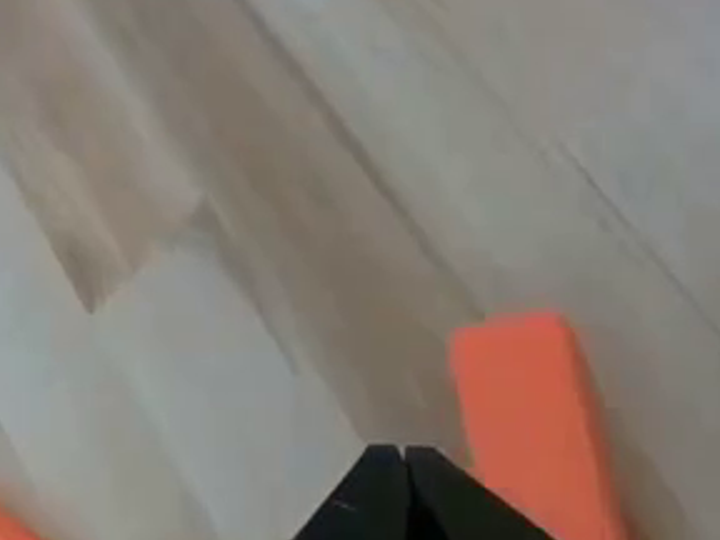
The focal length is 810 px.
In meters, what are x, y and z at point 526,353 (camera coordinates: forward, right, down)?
(0.143, 0.029, 0.015)

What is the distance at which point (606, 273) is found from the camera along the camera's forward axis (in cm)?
14.7

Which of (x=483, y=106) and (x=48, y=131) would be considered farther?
(x=48, y=131)

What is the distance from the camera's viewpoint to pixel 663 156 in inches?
5.70

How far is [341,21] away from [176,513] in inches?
4.55

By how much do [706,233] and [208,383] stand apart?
4.20 inches

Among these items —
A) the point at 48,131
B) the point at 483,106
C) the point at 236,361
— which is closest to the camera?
the point at 483,106

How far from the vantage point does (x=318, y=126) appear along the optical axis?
0.571ft

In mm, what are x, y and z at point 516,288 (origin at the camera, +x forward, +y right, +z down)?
(154, 29, 4)

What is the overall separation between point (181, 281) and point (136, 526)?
0.197ft

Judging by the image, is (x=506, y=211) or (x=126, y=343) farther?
(x=126, y=343)

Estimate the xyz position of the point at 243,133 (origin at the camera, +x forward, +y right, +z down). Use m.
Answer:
(0.182, -0.026, -0.030)

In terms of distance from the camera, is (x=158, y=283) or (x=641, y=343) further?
(x=158, y=283)

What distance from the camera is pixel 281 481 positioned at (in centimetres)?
17.2

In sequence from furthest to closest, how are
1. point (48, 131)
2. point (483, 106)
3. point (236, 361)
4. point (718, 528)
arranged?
point (48, 131) > point (236, 361) > point (483, 106) > point (718, 528)

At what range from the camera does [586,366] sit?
14.6 centimetres

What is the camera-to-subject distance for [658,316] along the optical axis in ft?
0.469

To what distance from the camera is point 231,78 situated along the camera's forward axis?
0.184m

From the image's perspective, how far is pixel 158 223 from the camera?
19.1 cm

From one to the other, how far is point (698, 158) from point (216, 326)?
103 millimetres

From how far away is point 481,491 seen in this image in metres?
0.087

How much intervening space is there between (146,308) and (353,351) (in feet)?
0.181

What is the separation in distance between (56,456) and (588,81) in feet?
0.499
